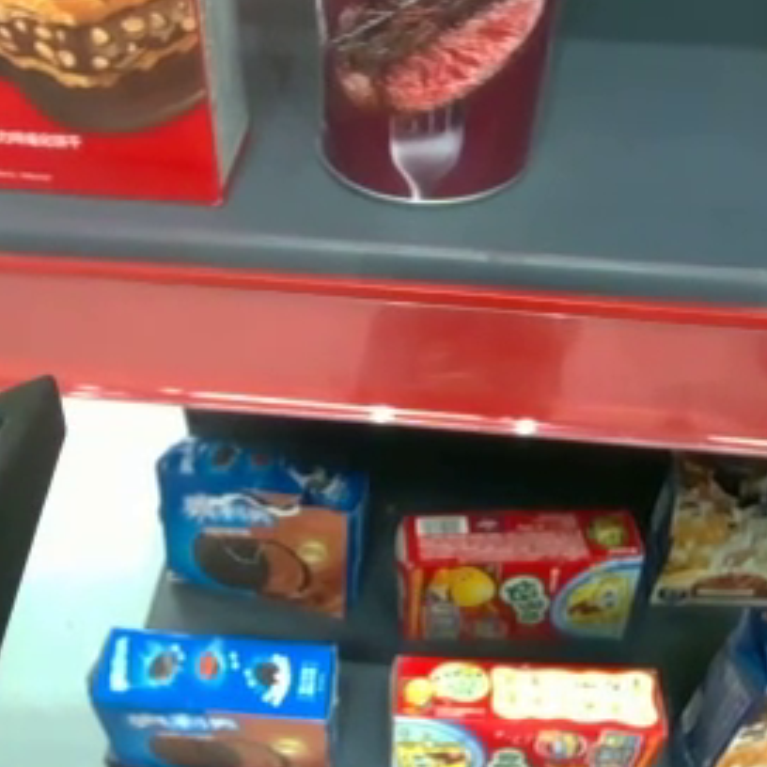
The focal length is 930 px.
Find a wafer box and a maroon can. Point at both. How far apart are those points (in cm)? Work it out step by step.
Wafer box: at (54, 54), depth ≈ 24.3 cm
Maroon can: at (438, 18), depth ≈ 23.3 cm
Difference across the image ≈ 10.0 cm
Depth difference = 24.3 - 23.3 = 1.0 cm
Distance = √(difference across the image² + depth difference²) = √(10.0² + 1.0²) = 10.0 cm
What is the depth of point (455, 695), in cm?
51.3
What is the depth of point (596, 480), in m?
0.636
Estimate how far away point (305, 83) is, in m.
0.316
